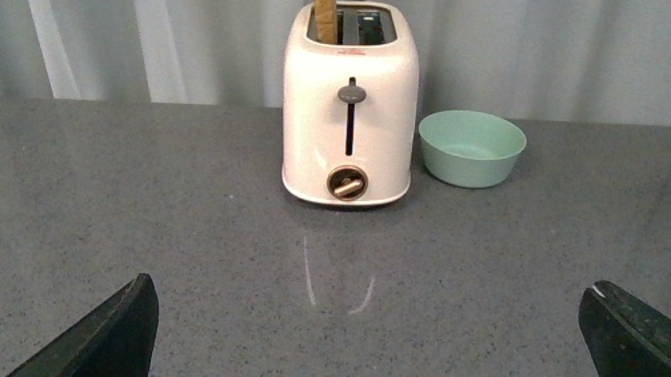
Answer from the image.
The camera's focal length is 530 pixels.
Tell me whether the jaws would still fall short of the cream toaster once pushed 70 cm along their axis. -> No.
